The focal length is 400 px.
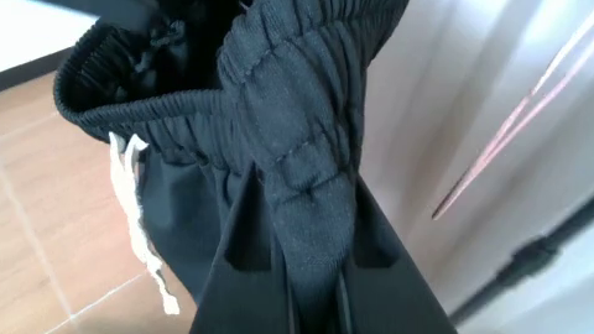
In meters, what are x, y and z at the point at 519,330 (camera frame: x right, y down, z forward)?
(0.546, 0.405, 1.012)

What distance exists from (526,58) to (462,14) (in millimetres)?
144

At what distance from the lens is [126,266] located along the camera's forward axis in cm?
123.7

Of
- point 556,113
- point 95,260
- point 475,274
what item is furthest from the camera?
point 95,260

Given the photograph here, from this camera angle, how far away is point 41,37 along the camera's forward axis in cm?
162.8

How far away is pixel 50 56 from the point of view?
168.7 centimetres

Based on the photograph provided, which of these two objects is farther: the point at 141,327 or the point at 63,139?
the point at 63,139

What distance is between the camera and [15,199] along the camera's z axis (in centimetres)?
129.6

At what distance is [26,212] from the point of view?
50.22 inches

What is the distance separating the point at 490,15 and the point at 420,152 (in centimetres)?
39.8

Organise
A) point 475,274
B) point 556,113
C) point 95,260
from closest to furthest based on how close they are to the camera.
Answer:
point 556,113
point 475,274
point 95,260

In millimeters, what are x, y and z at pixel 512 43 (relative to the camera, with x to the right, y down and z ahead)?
(339, -194, 641)

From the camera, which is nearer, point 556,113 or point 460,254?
point 556,113

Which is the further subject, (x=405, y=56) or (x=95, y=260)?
(x=95, y=260)

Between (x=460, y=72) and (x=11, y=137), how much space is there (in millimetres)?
1582

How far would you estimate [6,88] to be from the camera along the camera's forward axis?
1607 mm

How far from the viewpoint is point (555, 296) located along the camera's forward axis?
89.2cm

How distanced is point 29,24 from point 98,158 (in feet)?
2.233

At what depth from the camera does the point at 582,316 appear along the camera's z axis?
2.722 feet

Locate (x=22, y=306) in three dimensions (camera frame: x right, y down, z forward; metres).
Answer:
(-0.805, 0.410, 1.094)

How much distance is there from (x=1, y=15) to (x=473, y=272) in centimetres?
187.8

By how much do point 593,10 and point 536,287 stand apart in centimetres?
61.8

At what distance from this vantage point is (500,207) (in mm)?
845
